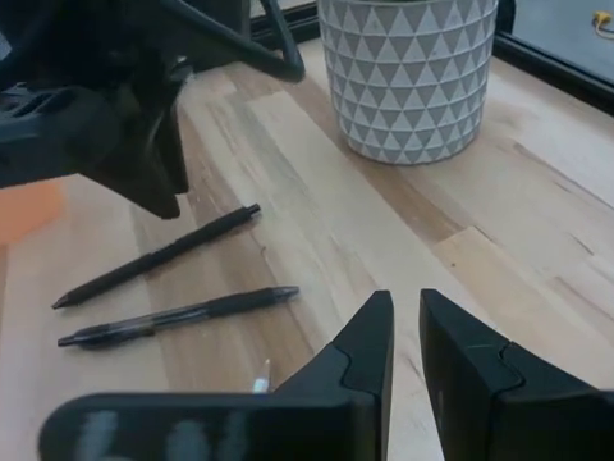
Along the gripper's own axes, the pen located at (106,334) is offset from the fingertips by 164 mm left, 87 mm down and 110 mm forward.
To point straight at the patterned pot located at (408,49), the robot's hand shifts in its camera picture up.
To reach the patterned pot, the hand has to go right.
Looking down the gripper's axis, the fingertips are behind the patterned pot by 200 mm.
